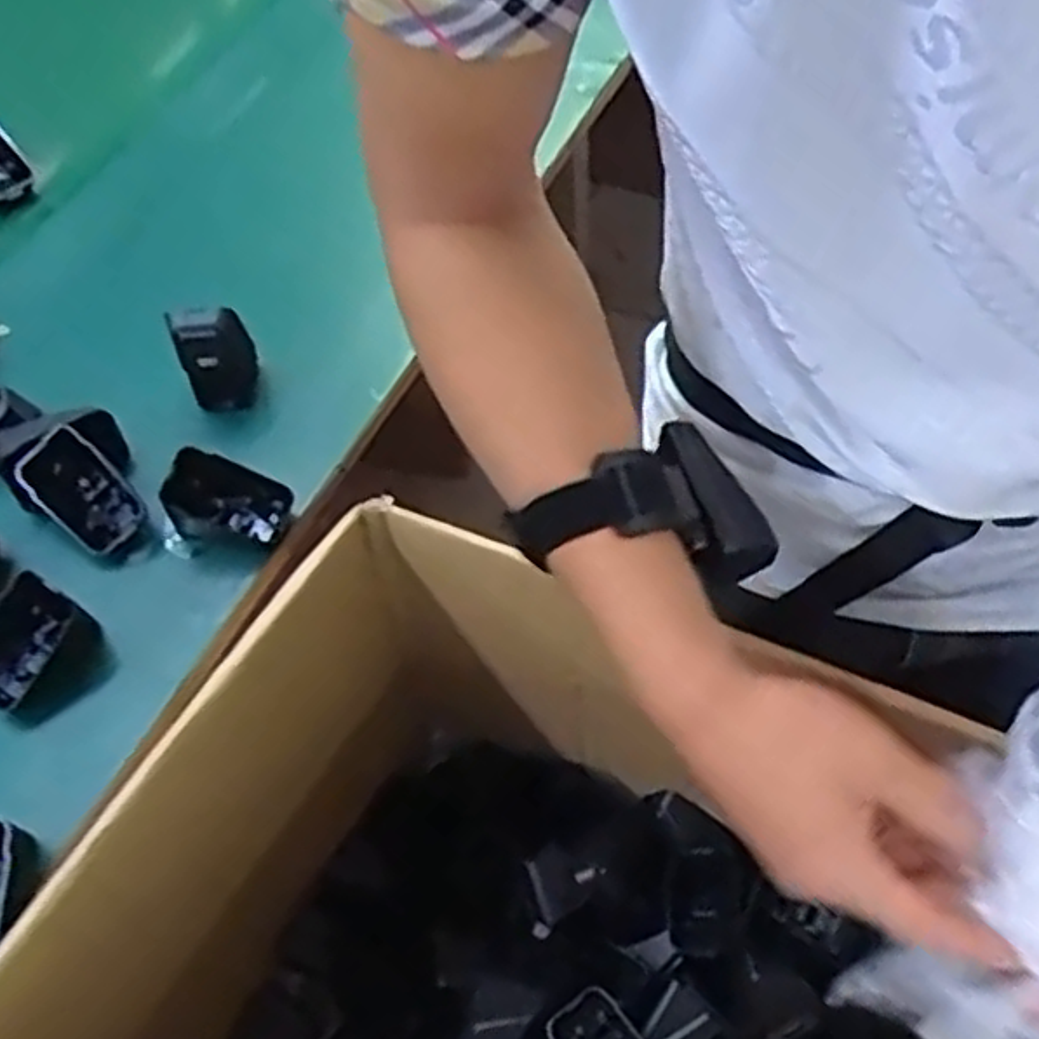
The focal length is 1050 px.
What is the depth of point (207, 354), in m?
0.655
